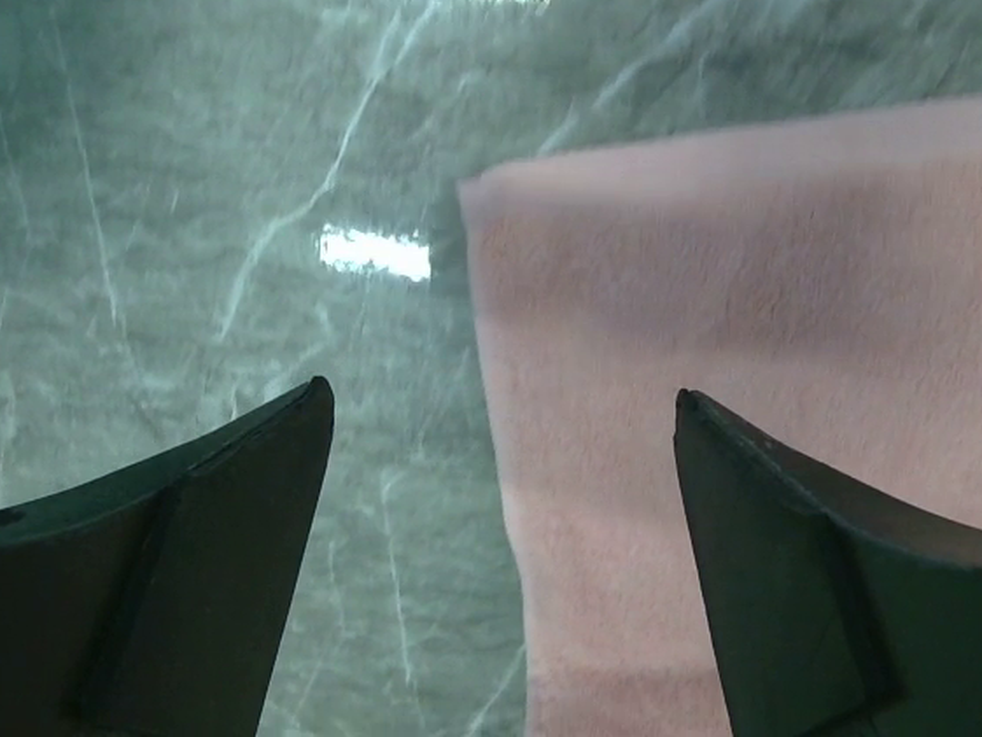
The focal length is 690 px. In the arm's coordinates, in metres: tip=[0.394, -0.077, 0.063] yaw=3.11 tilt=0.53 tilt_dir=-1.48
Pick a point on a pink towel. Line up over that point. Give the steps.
Pink towel: at (867, 280)
Where the gripper would land: (522, 321)
Gap right in the image ~ 0.093 m
Gap up in the image ~ 0.016 m
Image right, in the arm's axes = (cos(yaw), sin(yaw)) = (cos(3.11), sin(3.11)) = (-1.000, 0.032)
Image up, in the arm's axes = (-sin(yaw), cos(yaw)) = (-0.032, -1.000)
Move = gap right * image right + gap up * image up = 0.093 * (-1.000, 0.032) + 0.016 * (-0.032, -1.000) = (-0.094, -0.013) m
New position = tip + move = (0.394, -0.077) + (-0.094, -0.013) = (0.300, -0.090) m
Distance to move = sqrt((-0.094)**2 + (-0.013)**2) = 0.095 m
Lined up before moving (within 0.02 m)? 0.095 >= 0.02, so no
